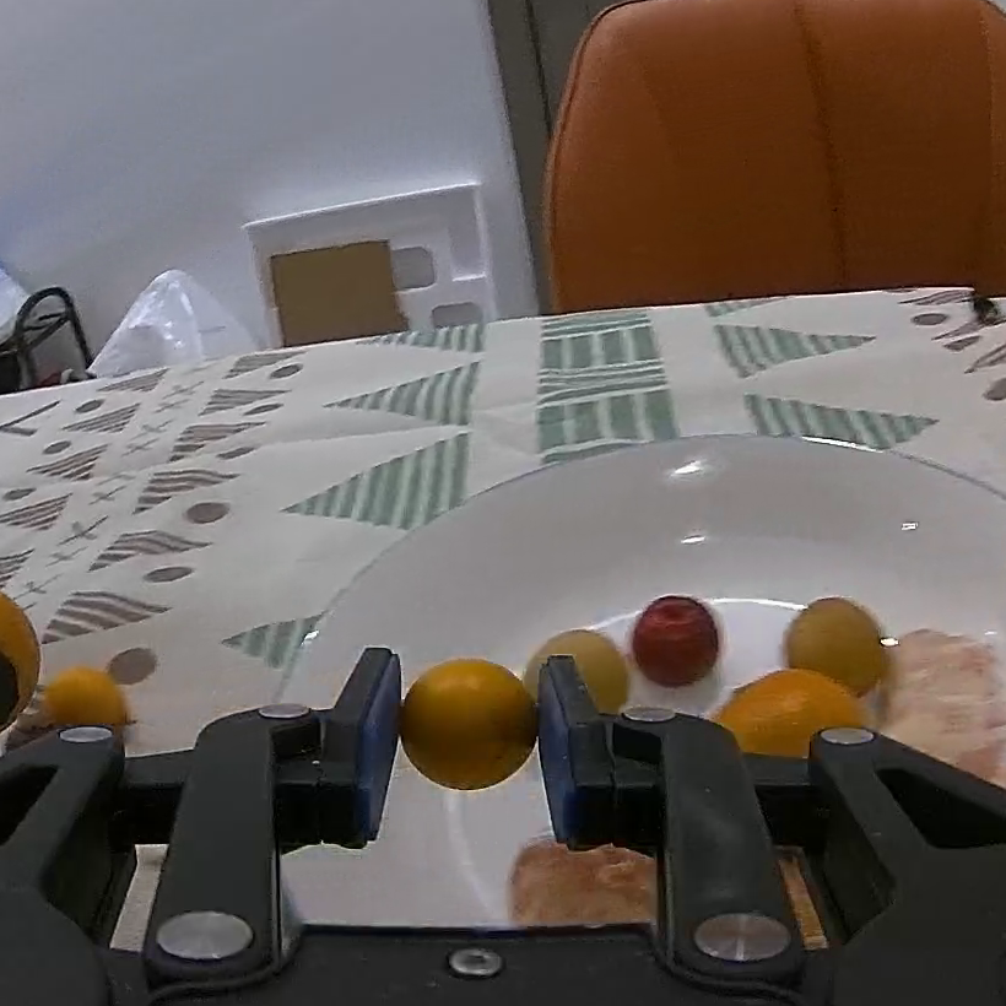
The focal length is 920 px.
Question: To push the red fruit at <677, 641> aside, should the gripper travel along the left or right part of the frame?
Answer: right

Question: Is more or less of the red fruit at <677, 641> found on the photo's left half than on its right half?
Answer: less

